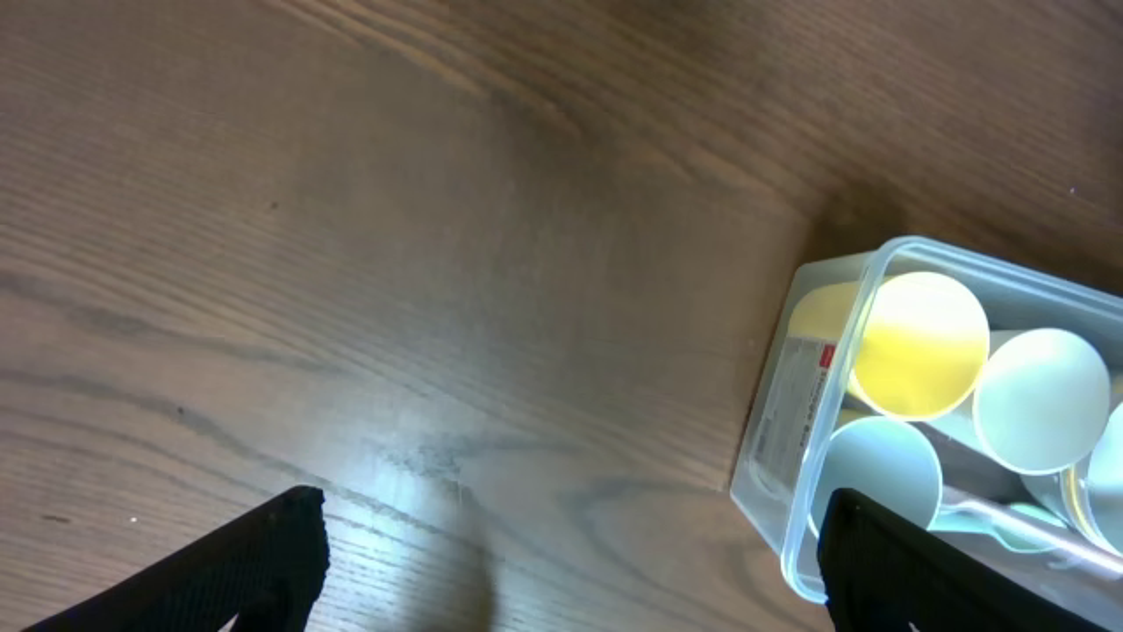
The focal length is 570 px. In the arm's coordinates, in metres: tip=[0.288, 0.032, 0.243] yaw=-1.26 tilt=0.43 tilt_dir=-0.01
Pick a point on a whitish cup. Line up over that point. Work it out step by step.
Whitish cup: at (1030, 420)
Spot straight below the gripper: (504, 351)
Error right in the picture ≈ 0.273 m
Error up in the picture ≈ -0.028 m
Picture right, in the arm's axes = (cos(yaw), sin(yaw)) = (cos(-1.26), sin(-1.26)) = (0.306, -0.952)
Picture up, in the arm's axes = (-sin(yaw), cos(yaw)) = (0.952, 0.306)
Move = error right * picture right + error up * picture up = 0.273 * (0.306, -0.952) + (-0.028) * (0.952, 0.306) = (0.057, -0.268) m
Target = tip + move = (0.288, 0.032) + (0.057, -0.268) = (0.345, -0.236) m
Distance to move = sqrt(0.057^2 + (-0.268)^2) = 0.274 m
Already lined up (within 0.02 m)? 0.274 >= 0.02, so no
